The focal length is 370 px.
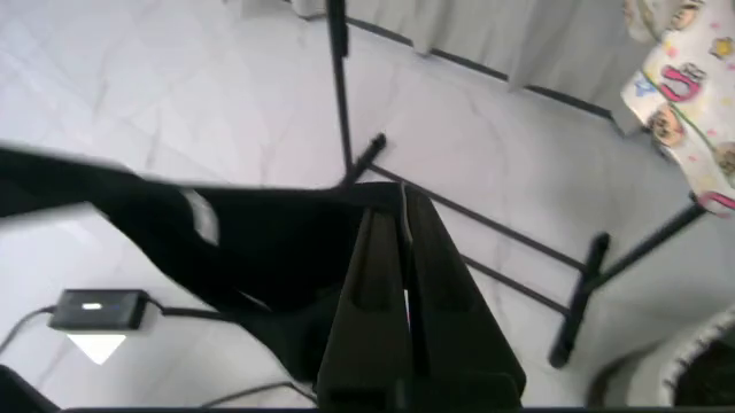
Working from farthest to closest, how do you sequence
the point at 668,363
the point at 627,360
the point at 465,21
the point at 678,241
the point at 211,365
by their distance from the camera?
the point at 465,21, the point at 678,241, the point at 211,365, the point at 627,360, the point at 668,363

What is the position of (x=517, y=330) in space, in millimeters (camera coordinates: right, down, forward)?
(377, 303, 913)

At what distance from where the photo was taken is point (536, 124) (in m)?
1.271

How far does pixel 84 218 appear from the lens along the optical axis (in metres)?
1.113

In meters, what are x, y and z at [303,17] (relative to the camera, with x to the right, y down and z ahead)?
(-0.260, -0.826, 1.618)

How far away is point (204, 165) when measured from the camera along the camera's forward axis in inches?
47.99

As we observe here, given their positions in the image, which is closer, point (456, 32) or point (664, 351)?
point (664, 351)

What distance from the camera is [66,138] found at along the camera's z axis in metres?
1.300

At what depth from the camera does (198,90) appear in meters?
1.411

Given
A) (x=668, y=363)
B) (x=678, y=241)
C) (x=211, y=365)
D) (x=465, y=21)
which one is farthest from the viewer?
(x=465, y=21)

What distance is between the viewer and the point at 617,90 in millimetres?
1202

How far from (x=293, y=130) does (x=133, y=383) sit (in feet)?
2.802

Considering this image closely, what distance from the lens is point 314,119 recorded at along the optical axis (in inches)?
51.81

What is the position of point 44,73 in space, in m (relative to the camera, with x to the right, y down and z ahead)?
(-1.283, -0.538, 1.491)

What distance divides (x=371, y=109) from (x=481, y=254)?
640 millimetres

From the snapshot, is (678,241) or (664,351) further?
(678,241)

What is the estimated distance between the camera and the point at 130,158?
123.9 centimetres

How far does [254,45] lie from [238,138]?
1.686ft

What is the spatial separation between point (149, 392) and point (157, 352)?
0.089m

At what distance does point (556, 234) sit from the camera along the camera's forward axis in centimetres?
105.1

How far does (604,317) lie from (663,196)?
46.3 centimetres

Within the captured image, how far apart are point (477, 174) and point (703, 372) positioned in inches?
27.47

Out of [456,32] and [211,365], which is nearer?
[211,365]
